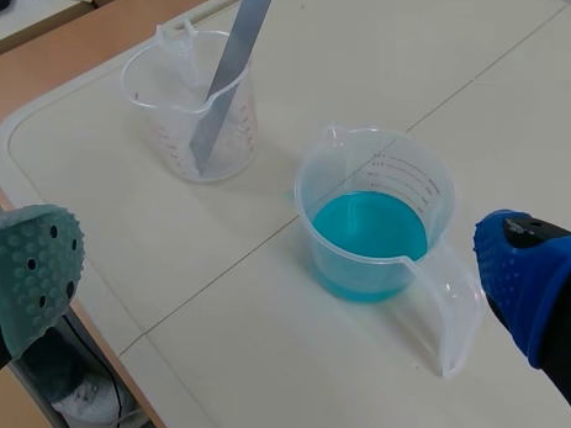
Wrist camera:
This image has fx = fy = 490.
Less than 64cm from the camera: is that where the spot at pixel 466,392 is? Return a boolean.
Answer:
true
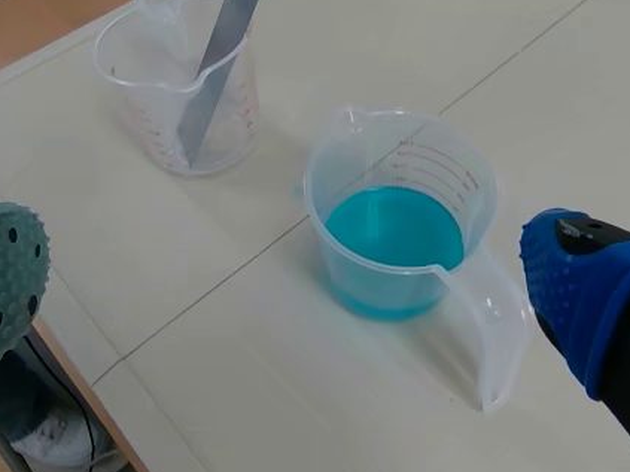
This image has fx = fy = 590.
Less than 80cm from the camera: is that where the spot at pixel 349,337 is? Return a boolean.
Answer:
true
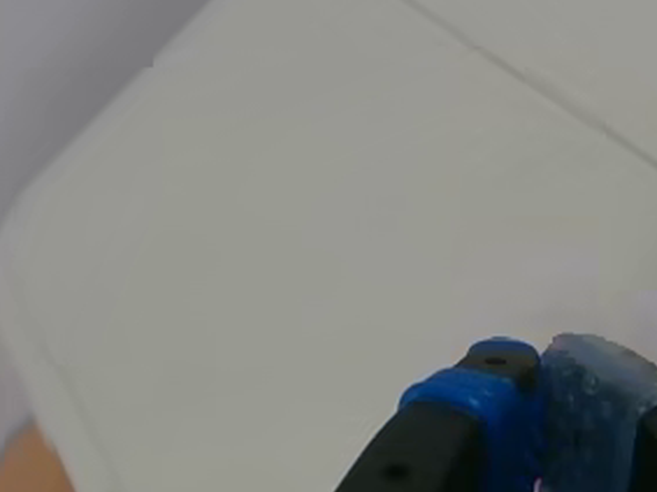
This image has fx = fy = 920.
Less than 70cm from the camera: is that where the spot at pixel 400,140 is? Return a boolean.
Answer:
true
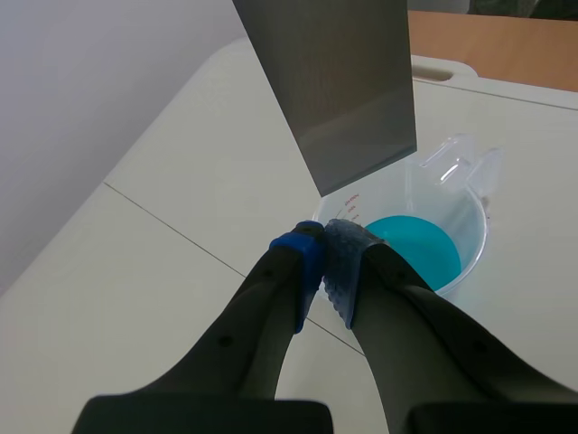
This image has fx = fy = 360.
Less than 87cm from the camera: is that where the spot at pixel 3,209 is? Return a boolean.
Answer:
true
